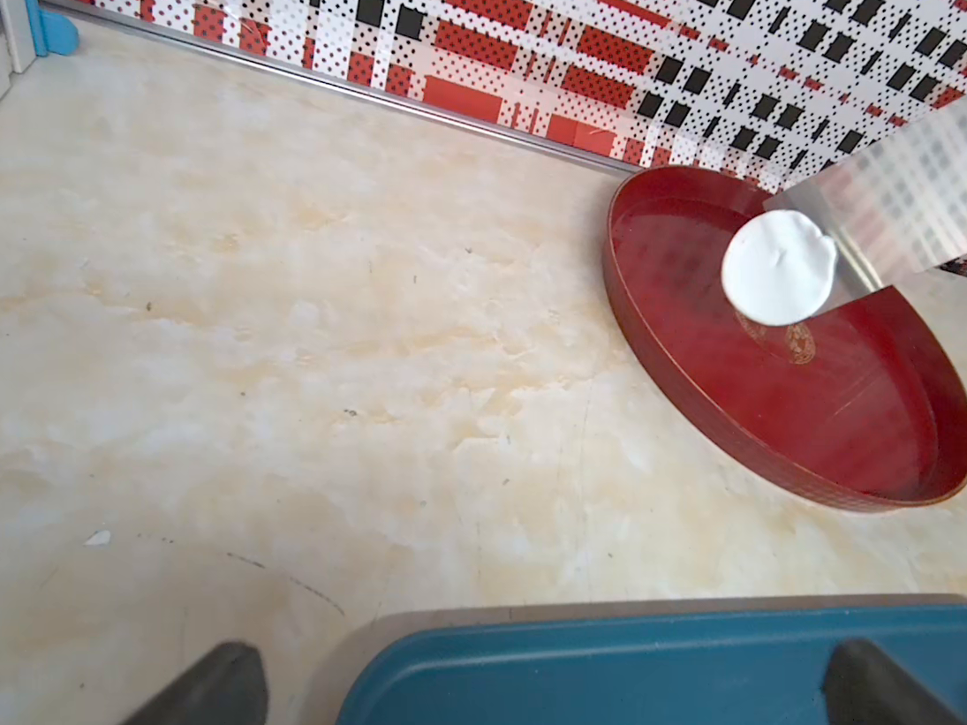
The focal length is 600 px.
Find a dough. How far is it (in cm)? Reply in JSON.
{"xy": [778, 260], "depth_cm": 35.5}
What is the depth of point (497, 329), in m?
0.336
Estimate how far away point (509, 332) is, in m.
0.338
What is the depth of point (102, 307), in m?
0.254
